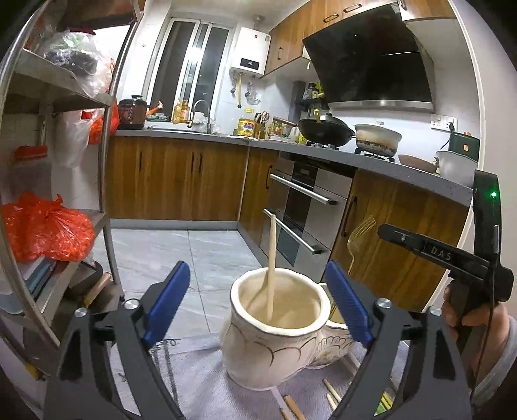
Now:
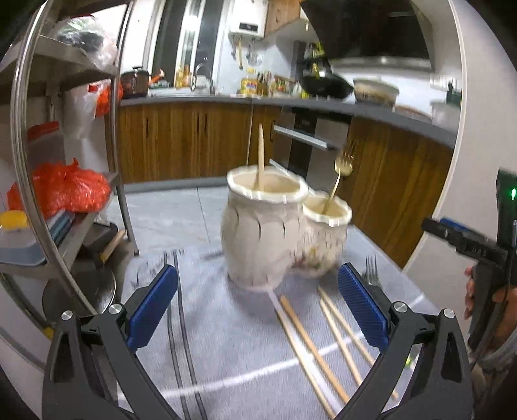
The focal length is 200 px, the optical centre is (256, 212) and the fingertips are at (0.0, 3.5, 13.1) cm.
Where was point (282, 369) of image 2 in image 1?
out of view
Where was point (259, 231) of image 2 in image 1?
[272, 358]
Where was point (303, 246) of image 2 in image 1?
[316, 355]
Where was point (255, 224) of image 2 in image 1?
[267, 352]
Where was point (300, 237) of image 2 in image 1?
[314, 351]
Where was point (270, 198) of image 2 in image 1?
[288, 332]
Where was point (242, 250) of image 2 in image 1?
[250, 370]
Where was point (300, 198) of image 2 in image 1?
[322, 323]
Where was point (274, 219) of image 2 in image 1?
[289, 346]
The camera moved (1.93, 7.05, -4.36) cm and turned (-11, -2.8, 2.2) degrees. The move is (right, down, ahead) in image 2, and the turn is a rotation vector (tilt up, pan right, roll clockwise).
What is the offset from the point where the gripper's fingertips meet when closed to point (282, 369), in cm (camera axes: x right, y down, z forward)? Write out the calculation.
In image 1: out of view, so can't triangulate
Estimated depth ≈ 15.0 cm
Right of the camera ≈ 2.7 cm
Down from the camera ≈ 15.6 cm
From the fingertips = (right, down, depth) - fingertips = (2.7, 15.6, 15.0) - (0.0, 3.5, 13.1) = (2.7, 12.1, 1.9) cm
Between the fingers? no
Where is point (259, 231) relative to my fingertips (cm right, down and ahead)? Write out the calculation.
In image 1: (272, 358)
Lens distortion: too large to triangulate
Estimated depth ≈ 18.7 cm
Right of the camera = (x - centre x) × depth / focal length = (259 - 256) × 18.7 / 200 = 0.3 cm
Down from the camera = (y - centre y) × depth / focal length = (231 - 212) × 18.7 / 200 = 1.8 cm
From the fingertips = (right, down, depth) - fingertips = (0.3, 1.8, 18.7) - (0.0, 3.5, 13.1) = (0.3, -1.7, 5.6) cm
Between the fingers? no
